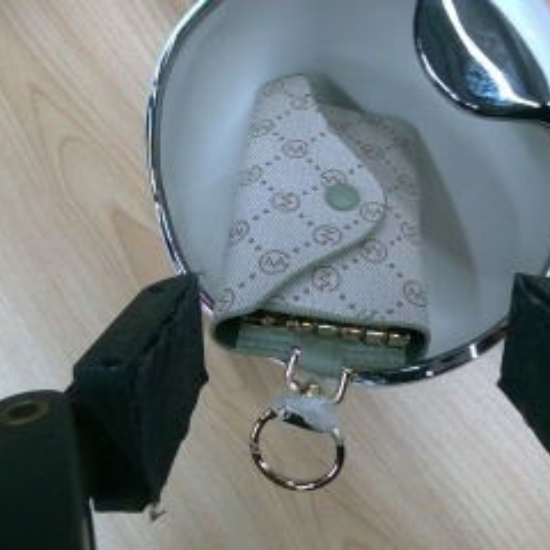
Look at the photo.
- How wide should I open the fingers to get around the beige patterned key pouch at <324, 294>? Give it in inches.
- 2.3 in.
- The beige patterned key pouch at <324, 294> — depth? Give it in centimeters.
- 14.1 cm.
